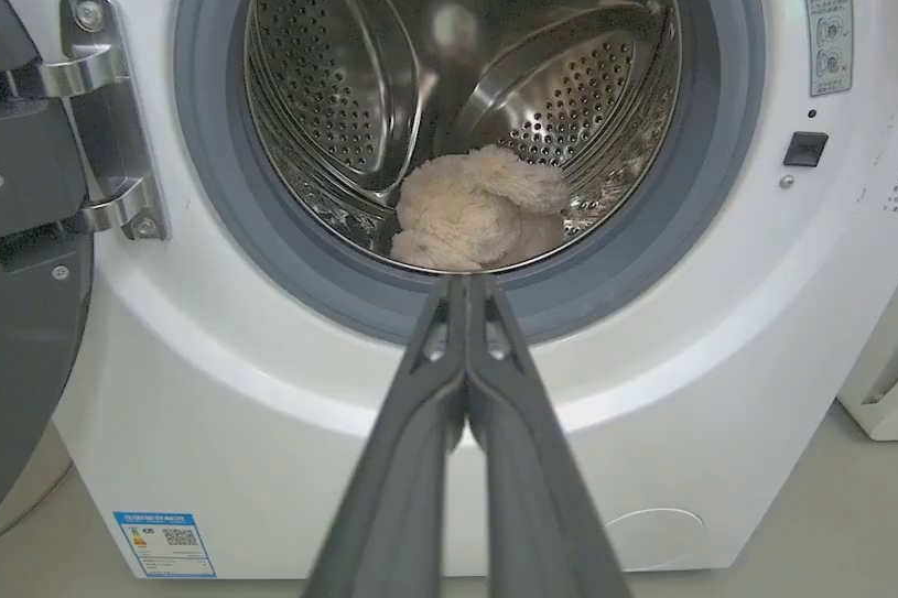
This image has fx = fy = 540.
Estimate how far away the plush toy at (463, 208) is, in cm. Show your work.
True span: about 15.4 cm
Edge pixels: (396, 208), (564, 208)
Span in pixels = 564 - 396 = 168 px
Depth = focal length * true span / span in pixels = 540 * 15.4 / 168 = 49.5 cm
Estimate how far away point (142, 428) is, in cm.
40.6
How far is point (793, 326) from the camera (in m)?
0.389
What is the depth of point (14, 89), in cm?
25.4
